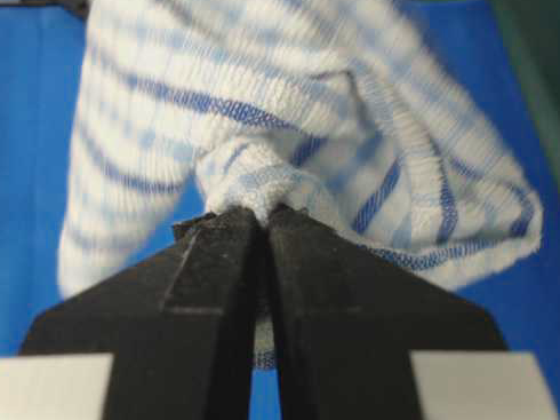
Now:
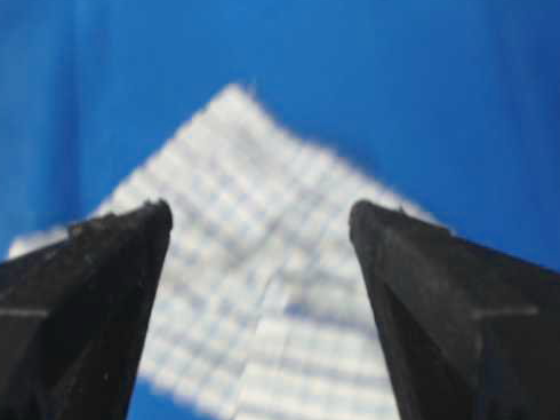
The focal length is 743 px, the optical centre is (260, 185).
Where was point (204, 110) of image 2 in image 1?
hidden
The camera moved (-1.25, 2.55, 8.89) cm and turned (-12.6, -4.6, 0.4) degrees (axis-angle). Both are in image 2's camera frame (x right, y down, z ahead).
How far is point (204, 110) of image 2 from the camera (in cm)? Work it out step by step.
In image 1: hidden, so can't triangulate
Estimated depth ≈ 45.1 cm
